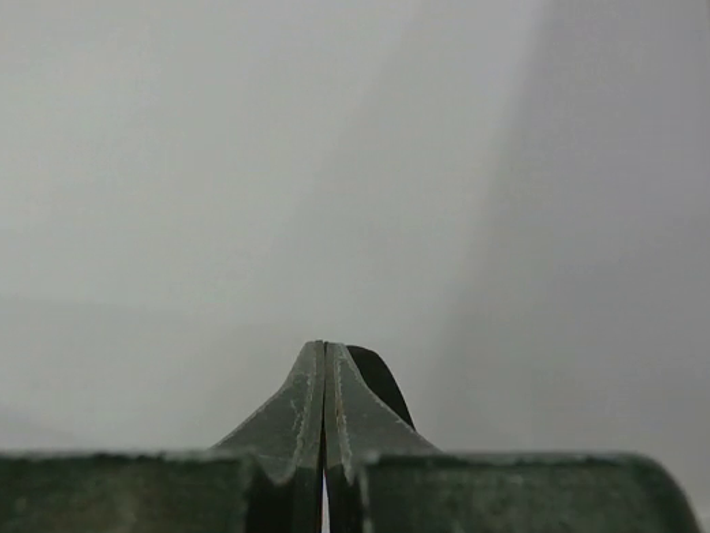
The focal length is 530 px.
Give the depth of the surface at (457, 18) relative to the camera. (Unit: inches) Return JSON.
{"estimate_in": 20.2}
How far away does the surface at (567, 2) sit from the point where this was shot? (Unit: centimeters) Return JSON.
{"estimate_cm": 51.8}
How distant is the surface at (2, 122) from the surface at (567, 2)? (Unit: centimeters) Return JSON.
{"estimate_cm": 55.3}
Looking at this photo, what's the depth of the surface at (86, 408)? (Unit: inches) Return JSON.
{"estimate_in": 24.0}
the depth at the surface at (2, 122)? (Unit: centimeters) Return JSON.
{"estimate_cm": 49.7}
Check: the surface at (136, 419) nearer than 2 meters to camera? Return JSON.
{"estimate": true}
